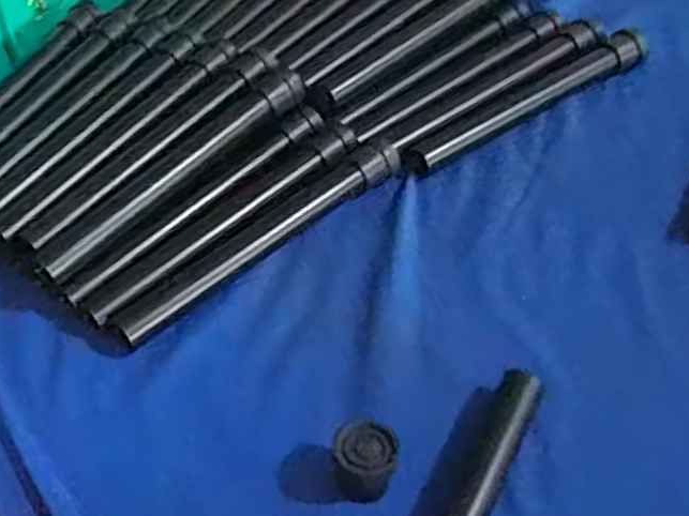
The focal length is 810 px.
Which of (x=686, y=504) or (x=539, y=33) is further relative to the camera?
(x=539, y=33)

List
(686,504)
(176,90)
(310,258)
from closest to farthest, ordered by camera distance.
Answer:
(686,504) → (310,258) → (176,90)

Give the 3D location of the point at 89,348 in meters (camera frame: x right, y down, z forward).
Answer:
(-0.166, 0.059, 0.521)

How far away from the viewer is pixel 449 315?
531 mm

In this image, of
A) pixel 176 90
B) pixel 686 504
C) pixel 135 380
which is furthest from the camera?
pixel 176 90

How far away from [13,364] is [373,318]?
0.237 meters

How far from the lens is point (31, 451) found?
0.477 metres

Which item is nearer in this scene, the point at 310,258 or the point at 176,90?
the point at 310,258

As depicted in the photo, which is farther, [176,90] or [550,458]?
[176,90]

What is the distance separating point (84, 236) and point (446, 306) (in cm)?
24.5

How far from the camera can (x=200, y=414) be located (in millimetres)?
479

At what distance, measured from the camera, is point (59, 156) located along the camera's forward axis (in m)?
0.582

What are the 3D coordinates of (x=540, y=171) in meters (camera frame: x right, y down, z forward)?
(0.148, -0.065, 0.623)

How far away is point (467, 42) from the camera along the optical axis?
2.347ft

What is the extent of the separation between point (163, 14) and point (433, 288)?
359 mm

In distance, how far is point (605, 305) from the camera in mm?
539

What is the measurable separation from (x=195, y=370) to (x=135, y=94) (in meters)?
0.247

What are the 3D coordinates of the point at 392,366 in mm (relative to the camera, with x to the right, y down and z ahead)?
(30, 67, 504)

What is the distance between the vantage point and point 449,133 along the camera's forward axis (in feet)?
2.098

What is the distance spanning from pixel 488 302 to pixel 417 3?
31.2cm

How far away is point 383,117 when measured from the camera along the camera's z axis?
0.653m

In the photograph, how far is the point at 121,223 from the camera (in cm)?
54.7

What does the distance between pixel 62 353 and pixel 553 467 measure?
31.1 centimetres
